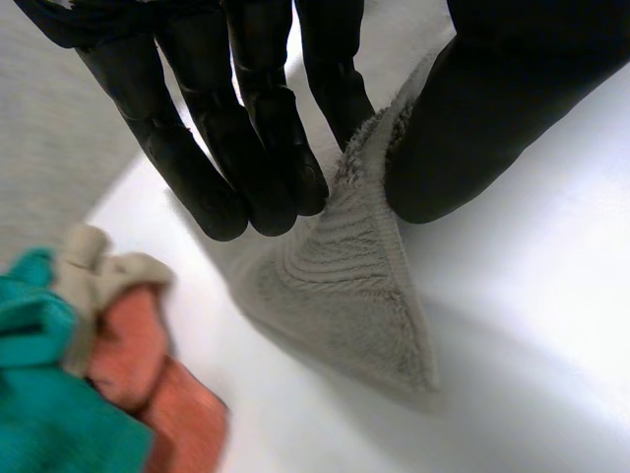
> what's the gap in depth from the spot at 442,386 to the spot at 238,308
Around 109 millimeters
> Give the depth of the spot at 246,300 relative to the camera.
Around 281 millimeters
> The spot at 238,308 from the spot at 442,386, distance?
Around 160 millimeters
> Determine whether the spot at 6,370 is located at a distance greater than 120 millimeters from the camera. Write 1 for yes and 0 for no.
1
> Q: distance between the spot at 6,370 and the spot at 246,300?
Around 145 millimeters
